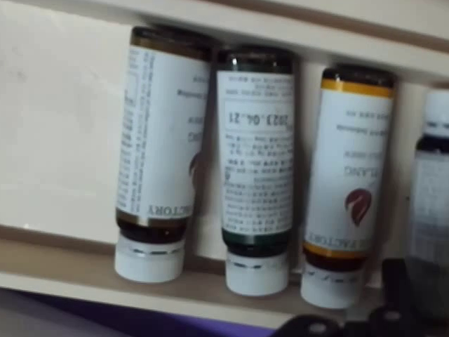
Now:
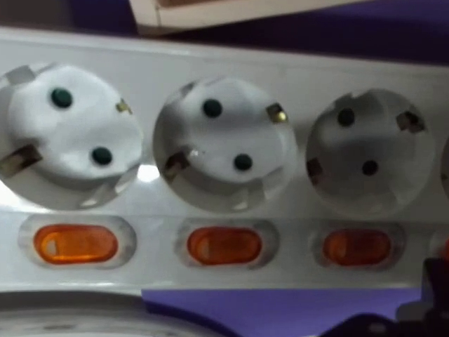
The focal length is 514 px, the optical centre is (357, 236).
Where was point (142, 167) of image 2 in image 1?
out of view
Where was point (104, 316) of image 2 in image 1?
out of view
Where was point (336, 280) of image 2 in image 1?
out of view
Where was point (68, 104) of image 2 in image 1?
out of view
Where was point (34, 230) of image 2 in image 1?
out of view
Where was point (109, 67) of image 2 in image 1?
out of view
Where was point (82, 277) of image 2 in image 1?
out of view
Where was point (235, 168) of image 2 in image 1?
out of view
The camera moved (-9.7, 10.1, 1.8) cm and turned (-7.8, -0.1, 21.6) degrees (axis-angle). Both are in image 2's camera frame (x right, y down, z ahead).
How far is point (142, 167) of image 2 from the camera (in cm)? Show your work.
Same point in image 1: out of view, so can't triangulate
Depth by eye ~ 14.2 cm
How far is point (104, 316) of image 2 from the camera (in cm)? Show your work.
Same point in image 1: out of view, so can't triangulate
Depth by eye ~ 18.8 cm
